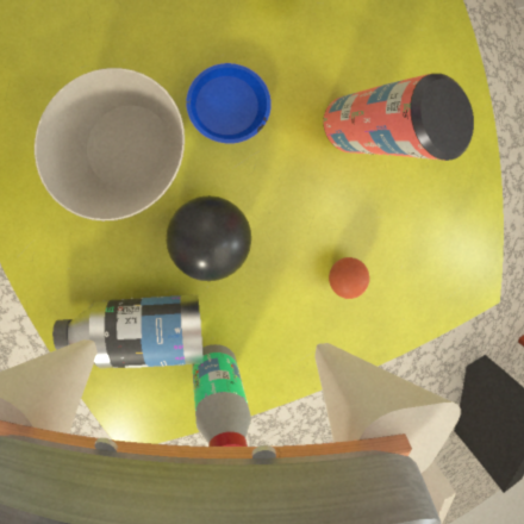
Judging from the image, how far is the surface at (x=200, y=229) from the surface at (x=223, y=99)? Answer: 116 millimetres.
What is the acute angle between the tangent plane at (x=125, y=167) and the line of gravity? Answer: 90°.
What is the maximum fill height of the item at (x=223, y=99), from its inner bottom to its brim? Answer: 13 millimetres.
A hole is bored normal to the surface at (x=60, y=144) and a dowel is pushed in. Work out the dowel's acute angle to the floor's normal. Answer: 84°.
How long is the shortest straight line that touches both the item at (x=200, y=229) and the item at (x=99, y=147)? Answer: 21 millimetres.
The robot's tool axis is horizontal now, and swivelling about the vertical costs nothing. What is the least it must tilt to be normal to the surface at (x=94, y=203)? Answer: 6°.
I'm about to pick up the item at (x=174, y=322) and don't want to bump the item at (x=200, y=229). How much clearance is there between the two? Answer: 19 millimetres.
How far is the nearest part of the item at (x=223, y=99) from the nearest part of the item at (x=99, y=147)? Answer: 14 millimetres.
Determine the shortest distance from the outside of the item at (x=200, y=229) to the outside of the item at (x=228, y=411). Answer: 84 millimetres.
